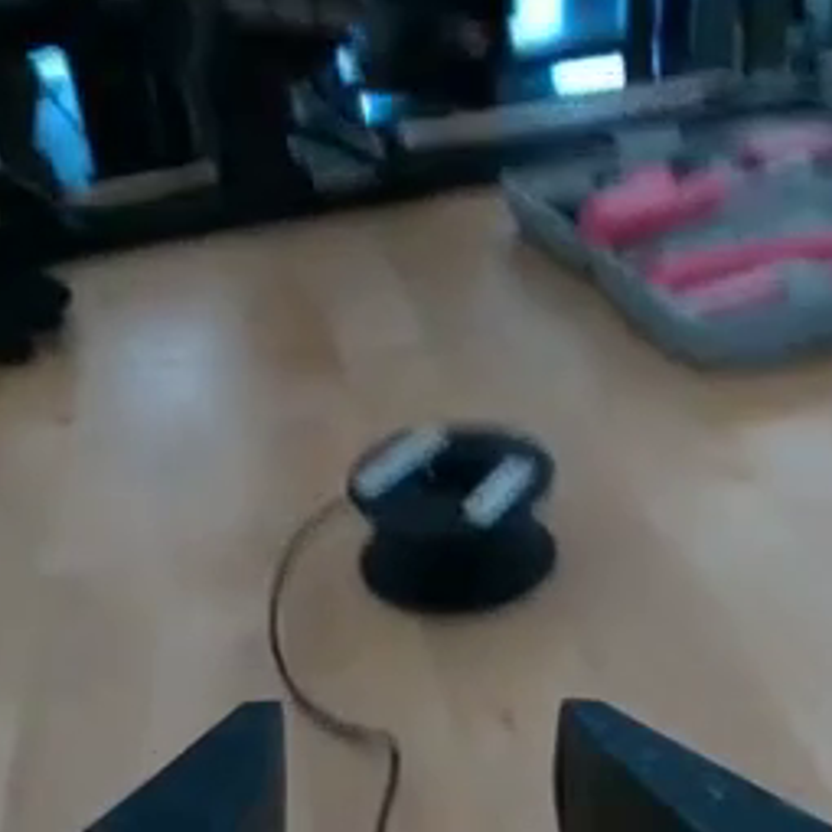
How much jaw opening does the small round black spool require, in centimeters?
5.0

What distance is the small round black spool from the camera at, in centimeters?
35.4

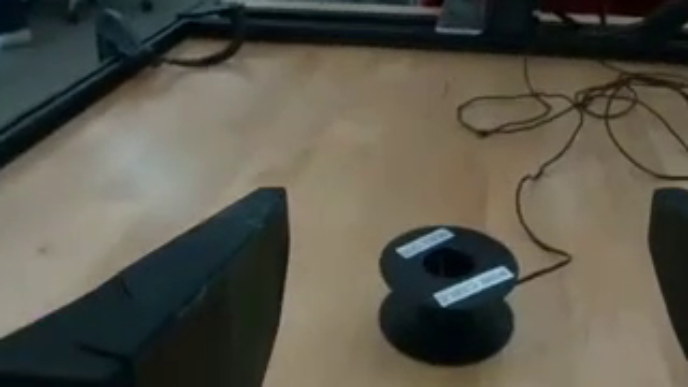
What distance is the small round black spool from the camera at, in centimeters?
35.9

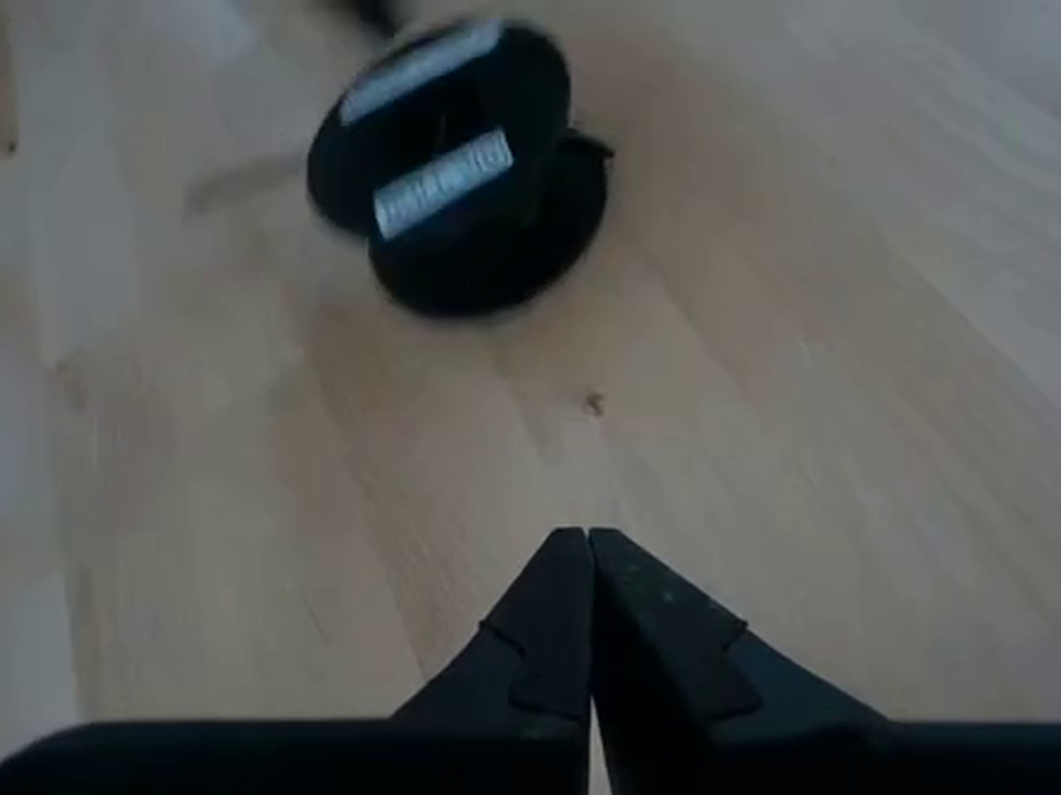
What distance is the small round black spool from the camera at, in centimeters?
16.3

